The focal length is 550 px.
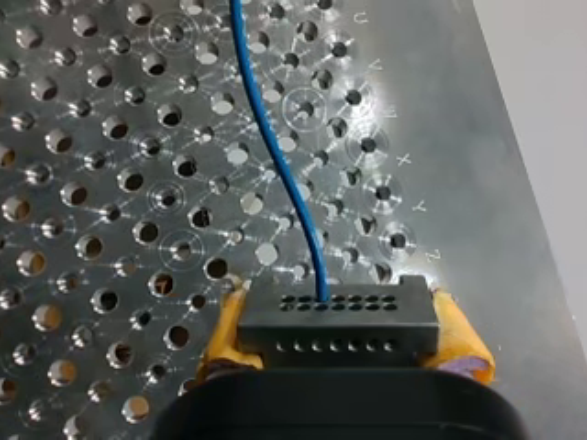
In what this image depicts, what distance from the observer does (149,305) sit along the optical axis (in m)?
0.203

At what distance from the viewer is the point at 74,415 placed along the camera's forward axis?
0.643 feet

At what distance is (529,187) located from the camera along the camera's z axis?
0.223 m

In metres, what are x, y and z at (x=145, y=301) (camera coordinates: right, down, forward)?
(-0.053, 0.030, 0.203)

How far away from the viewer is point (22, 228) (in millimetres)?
202

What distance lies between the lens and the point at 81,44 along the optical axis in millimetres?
212

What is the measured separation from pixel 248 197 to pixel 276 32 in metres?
0.066

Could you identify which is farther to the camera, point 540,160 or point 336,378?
point 540,160

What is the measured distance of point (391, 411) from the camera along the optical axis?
2.97 inches

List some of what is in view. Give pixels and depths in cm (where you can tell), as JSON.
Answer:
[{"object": "black connector", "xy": [342, 321], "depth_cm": 10.8}, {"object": "blue cable", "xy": [281, 165]}]

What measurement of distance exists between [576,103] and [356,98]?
0.102 metres

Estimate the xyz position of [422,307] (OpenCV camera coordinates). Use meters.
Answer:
(0.026, 0.018, 0.111)

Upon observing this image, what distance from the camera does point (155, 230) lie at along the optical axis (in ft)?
0.680

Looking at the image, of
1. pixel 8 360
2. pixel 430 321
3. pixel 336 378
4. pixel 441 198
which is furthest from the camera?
pixel 441 198

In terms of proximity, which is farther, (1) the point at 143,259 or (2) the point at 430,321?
(1) the point at 143,259

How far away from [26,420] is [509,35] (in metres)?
0.241

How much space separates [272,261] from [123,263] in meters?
0.053

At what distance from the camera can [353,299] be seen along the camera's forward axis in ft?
0.381
